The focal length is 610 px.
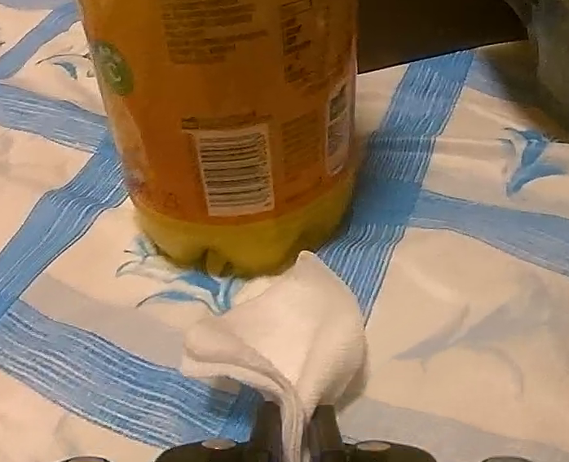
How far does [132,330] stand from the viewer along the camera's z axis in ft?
0.636

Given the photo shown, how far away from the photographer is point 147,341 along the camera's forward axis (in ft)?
0.627

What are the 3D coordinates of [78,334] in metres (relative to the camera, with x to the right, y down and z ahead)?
(-0.069, 0.034, 0.193)

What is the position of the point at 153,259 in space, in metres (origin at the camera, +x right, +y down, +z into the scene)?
(-0.047, 0.010, 0.215)

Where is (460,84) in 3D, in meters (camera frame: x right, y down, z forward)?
(0.085, -0.072, 0.282)

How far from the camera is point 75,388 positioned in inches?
7.03

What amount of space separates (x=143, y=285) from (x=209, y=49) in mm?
92

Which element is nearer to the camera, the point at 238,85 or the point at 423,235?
the point at 238,85

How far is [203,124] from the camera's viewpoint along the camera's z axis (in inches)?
6.56

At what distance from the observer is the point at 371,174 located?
0.797 ft

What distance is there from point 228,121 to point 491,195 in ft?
0.386

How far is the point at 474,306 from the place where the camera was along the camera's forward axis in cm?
19.6

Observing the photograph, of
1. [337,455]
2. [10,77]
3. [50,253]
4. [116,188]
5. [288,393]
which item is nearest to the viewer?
[337,455]

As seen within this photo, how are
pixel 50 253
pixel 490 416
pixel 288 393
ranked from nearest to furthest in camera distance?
pixel 288 393, pixel 490 416, pixel 50 253

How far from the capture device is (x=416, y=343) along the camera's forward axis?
0.187m

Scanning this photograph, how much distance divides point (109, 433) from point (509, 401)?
0.396ft

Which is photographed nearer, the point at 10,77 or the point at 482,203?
the point at 482,203

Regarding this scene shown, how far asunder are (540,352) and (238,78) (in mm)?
126

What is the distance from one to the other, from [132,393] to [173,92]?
9.0 cm

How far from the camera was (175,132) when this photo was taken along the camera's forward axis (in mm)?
171

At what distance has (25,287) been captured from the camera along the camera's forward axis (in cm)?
20.7

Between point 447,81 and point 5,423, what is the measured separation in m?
0.241

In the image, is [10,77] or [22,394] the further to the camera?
[10,77]
